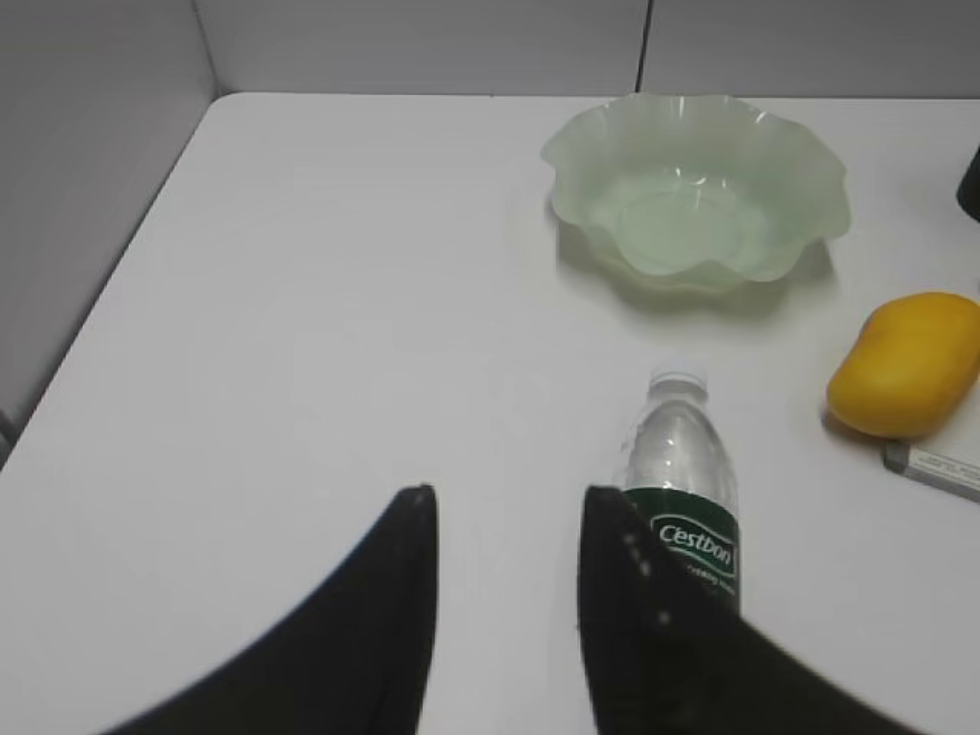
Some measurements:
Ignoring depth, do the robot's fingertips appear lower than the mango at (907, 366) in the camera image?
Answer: Yes
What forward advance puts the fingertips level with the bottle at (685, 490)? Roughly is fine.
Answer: 21 cm
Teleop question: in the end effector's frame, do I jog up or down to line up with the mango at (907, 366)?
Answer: Down
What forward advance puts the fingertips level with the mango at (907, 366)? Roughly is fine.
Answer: 27 cm
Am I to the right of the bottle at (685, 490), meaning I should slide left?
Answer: No
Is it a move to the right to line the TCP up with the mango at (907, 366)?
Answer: Yes
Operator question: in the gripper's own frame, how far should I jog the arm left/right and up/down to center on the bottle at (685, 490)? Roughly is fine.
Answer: 9 cm right, then 12 cm down
